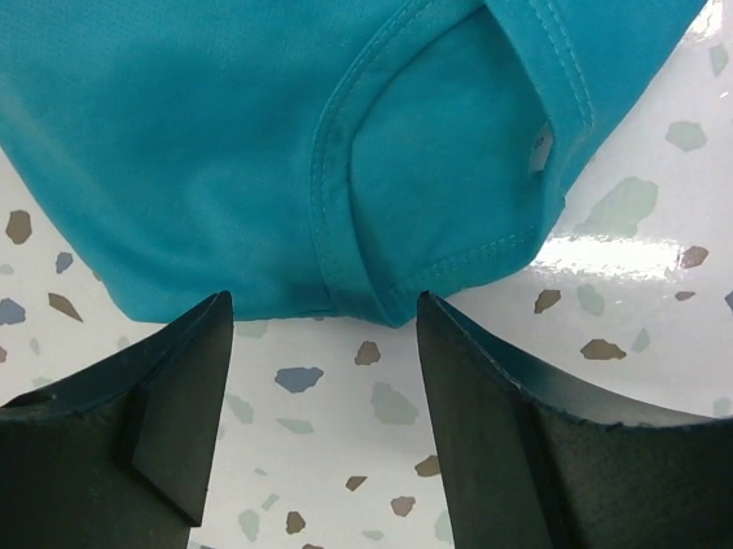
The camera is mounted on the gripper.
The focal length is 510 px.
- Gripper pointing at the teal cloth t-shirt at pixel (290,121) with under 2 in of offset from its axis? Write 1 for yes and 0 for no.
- 1
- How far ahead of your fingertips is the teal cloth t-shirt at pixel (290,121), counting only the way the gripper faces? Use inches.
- Approx. 1.8 in.
